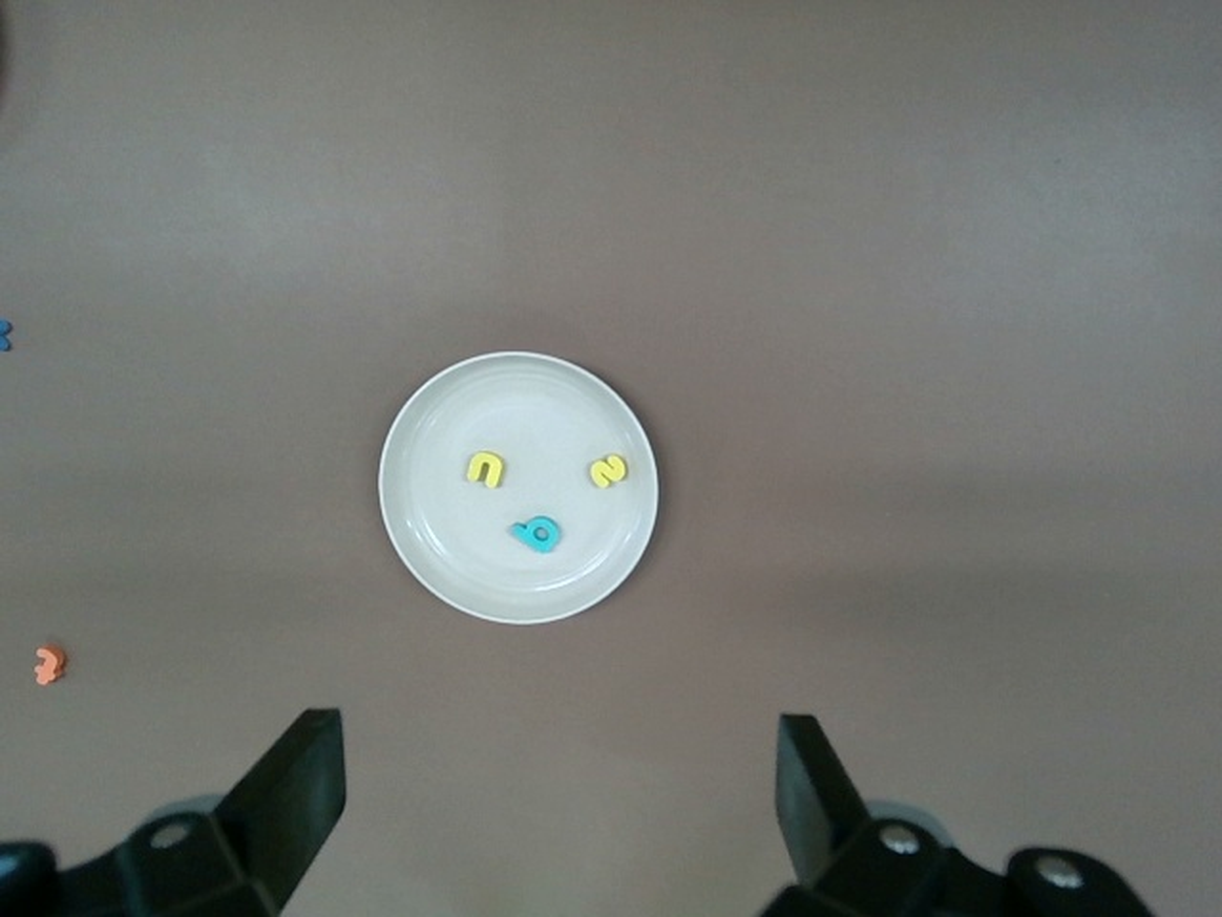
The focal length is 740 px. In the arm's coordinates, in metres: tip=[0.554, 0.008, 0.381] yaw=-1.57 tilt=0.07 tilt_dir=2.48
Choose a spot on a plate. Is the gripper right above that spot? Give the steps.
Plate: pixel (520, 469)
Going straight down, the gripper lands at: (616, 456)
Error right in the image ≈ -0.071 m
Error up in the image ≈ -0.009 m
Image right, in the arm's axes = (cos(yaw), sin(yaw)) = (cos(-1.57), sin(-1.57)) = (0.001, -1.000)
Image up, in the arm's axes = (-sin(yaw), cos(yaw)) = (1.000, 0.001)
Move = error right × image right + error up × image up = -0.071 × (0.001, -1.000) + (-0.009) × (1.000, 0.001) = (-0.009, 0.071) m
New position = tip + move = (0.554, 0.008) + (-0.009, 0.071) = (0.545, 0.079) m
Length of the move = √((-0.009)² + 0.071²) = 0.072 m
Lined up (within 0.02 m)? 0.072 ≥ 0.02, so no
